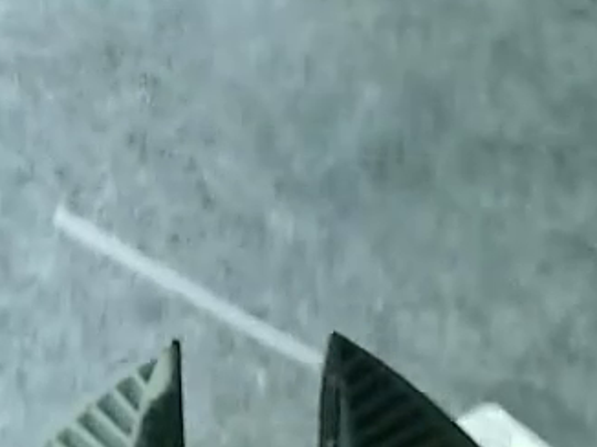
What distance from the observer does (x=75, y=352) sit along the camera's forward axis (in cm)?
17.7

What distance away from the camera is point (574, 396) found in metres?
0.18

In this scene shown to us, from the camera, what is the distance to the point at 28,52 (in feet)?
0.54

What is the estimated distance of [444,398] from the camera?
0.18m

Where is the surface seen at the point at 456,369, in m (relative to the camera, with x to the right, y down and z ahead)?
(0.035, 0.032, 0.179)

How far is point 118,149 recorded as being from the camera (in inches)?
6.65

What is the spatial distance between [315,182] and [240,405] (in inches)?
2.06

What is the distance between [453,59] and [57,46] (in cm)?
7.8

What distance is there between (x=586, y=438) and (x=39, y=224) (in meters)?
0.13

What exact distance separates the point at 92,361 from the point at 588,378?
108mm

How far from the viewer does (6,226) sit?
6.75 inches

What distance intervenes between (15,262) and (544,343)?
11.4cm

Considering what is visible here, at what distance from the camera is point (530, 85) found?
0.17m

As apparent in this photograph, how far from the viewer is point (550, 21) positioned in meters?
0.17

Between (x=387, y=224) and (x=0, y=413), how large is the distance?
0.310 feet

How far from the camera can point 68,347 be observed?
0.580 ft

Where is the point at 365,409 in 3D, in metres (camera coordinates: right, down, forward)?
(0.009, 0.026, 0.114)

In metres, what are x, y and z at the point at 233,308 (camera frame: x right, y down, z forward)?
(-0.014, 0.018, 0.176)
